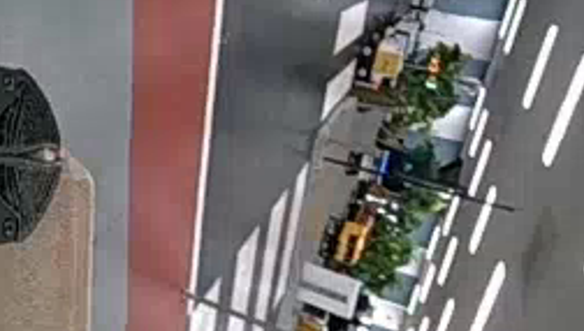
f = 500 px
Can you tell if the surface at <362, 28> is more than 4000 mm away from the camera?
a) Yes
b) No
a) Yes
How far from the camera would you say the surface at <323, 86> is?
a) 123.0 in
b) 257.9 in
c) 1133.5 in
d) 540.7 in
b) 257.9 in
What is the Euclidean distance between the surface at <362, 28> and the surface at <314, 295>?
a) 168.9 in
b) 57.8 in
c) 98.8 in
a) 168.9 in
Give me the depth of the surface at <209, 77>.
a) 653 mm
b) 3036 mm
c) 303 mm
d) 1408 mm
b) 3036 mm
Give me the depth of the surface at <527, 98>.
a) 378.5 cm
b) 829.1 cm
b) 829.1 cm
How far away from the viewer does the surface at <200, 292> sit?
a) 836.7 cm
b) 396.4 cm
b) 396.4 cm
